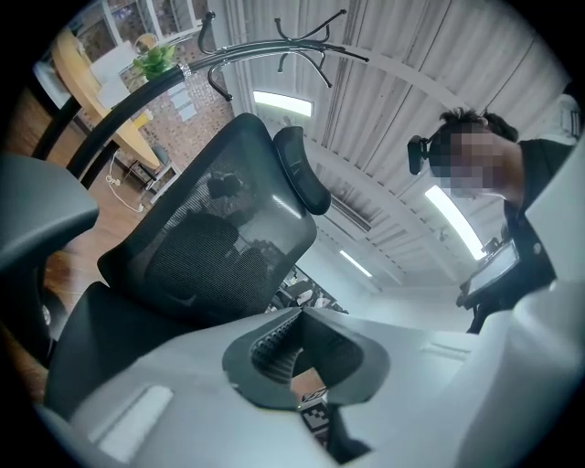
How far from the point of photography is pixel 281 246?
0.450 metres

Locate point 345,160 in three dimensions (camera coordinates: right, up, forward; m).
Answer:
(0.853, 1.304, 2.117)

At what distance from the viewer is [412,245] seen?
7.354 ft

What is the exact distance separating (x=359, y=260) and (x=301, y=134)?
3748 millimetres

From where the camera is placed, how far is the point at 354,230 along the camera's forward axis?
2.875m

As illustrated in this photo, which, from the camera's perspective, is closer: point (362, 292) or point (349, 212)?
point (349, 212)

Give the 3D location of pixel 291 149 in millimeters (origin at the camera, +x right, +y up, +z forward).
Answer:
(-16, 276, 395)

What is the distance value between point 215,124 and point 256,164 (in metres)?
3.026

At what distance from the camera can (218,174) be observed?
0.256 meters

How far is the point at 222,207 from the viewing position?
0.920 ft

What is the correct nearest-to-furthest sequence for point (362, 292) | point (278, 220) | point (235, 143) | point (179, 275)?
point (179, 275) < point (235, 143) < point (278, 220) < point (362, 292)

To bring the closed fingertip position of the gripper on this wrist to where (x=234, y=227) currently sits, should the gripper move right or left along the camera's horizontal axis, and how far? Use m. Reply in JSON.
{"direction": "left", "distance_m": 0.155}

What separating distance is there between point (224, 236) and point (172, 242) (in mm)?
111

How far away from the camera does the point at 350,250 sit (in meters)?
3.706

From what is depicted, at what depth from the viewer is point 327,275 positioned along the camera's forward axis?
13.229ft

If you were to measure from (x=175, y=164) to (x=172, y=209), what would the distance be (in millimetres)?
2994

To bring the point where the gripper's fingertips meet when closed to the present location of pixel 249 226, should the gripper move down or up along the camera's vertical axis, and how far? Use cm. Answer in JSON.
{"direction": "up", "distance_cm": 7.9}

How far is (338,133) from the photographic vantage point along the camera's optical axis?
1818mm

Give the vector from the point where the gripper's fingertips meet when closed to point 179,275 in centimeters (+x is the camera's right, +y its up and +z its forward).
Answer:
(-24.6, -2.7, 11.6)

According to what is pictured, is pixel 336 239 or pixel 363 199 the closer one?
pixel 363 199

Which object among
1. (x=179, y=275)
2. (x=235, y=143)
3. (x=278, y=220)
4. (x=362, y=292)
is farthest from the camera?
(x=362, y=292)

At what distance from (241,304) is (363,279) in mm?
4221

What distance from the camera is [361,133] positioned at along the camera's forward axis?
62.02 inches

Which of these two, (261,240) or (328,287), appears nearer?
(261,240)

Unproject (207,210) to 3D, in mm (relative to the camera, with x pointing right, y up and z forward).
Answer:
(-185, 53, 254)

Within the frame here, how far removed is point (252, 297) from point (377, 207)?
2.663 metres

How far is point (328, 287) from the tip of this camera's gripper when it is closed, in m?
4.258
